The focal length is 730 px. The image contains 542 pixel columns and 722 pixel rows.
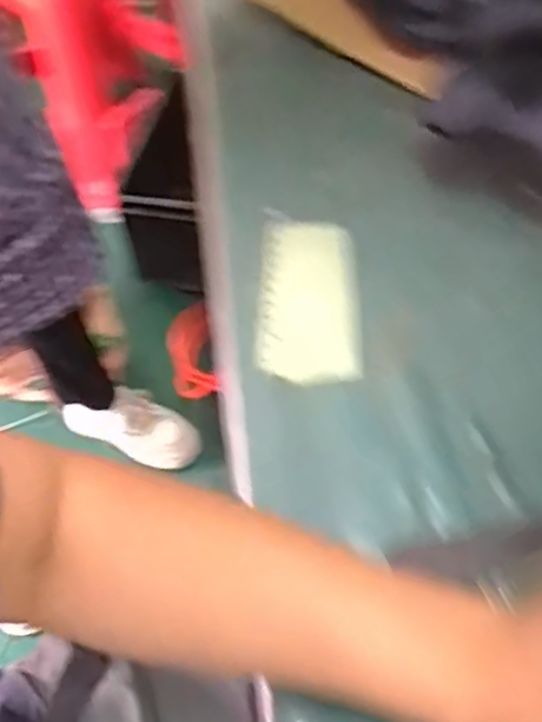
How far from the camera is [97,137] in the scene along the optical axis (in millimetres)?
1713

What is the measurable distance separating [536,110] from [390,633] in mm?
421

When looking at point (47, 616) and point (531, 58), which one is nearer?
point (47, 616)

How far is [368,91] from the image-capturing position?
0.610m

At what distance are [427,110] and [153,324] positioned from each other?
2.974 ft

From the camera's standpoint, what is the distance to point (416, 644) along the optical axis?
29.5cm

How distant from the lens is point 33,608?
12.80 inches

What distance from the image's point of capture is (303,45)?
0.646 m

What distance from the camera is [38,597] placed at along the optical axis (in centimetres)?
32.2

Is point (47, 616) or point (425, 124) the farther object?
point (425, 124)

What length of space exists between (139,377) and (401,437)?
0.947m

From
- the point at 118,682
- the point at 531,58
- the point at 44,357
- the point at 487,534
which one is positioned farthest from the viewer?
the point at 44,357

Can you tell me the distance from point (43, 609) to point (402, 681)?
16.1 centimetres

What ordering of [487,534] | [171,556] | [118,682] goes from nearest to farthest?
[171,556]
[487,534]
[118,682]

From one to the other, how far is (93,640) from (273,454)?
0.174m

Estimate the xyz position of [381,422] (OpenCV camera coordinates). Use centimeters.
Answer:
(7.1, 4.0, 46.8)

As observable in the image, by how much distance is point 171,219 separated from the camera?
1432 mm

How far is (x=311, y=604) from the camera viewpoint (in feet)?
0.999

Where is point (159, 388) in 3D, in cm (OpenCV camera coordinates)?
(-20.6, 5.1, 135.4)

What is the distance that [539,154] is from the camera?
0.561 meters

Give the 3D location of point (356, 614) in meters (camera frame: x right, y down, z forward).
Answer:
(0.036, 0.106, 0.302)

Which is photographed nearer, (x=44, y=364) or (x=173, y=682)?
(x=173, y=682)

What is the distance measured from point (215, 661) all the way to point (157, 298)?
118.1 centimetres
